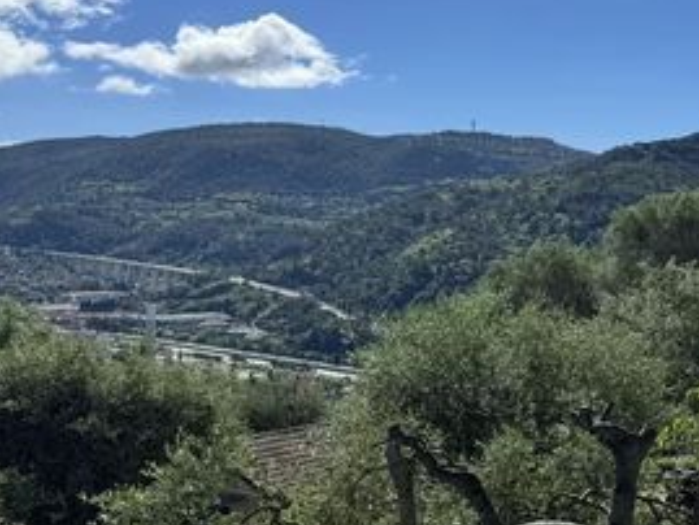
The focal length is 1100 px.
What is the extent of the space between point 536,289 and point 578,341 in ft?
101

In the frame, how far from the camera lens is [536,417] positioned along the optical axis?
13.7 metres

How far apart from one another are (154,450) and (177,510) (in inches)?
640

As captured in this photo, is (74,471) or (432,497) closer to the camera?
(432,497)

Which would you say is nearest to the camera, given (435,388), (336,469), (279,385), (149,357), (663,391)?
(336,469)

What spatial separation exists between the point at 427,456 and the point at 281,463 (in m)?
21.8

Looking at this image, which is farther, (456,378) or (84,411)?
(84,411)

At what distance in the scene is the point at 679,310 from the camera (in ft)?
79.5

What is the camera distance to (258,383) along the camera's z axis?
47.1 m

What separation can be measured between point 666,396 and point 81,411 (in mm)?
13417

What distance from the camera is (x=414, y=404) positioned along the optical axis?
1424cm

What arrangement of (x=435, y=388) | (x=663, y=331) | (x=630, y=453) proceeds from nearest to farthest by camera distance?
(x=630, y=453)
(x=435, y=388)
(x=663, y=331)

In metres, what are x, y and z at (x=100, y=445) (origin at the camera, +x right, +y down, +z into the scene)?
(-5.23, 3.97, 25.09)

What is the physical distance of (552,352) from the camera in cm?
1463

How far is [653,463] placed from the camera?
35.2 ft

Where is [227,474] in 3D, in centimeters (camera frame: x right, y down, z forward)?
(-101, 183, 980)

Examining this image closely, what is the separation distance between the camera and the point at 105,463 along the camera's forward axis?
2518 cm

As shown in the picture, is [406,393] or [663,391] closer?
[406,393]

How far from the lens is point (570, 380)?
1426 cm

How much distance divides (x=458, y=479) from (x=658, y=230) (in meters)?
43.7

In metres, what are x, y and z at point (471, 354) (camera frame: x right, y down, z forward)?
(1.67, 1.25, 14.87)

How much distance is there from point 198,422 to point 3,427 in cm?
399

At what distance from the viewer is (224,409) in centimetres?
2635
